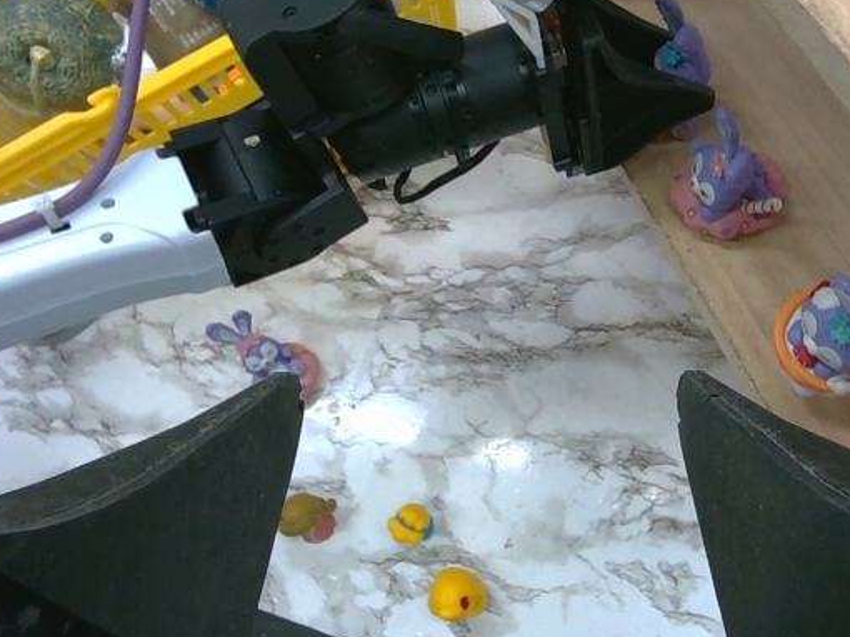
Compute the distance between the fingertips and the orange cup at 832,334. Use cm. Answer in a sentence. I'd put it at 19.5 cm.
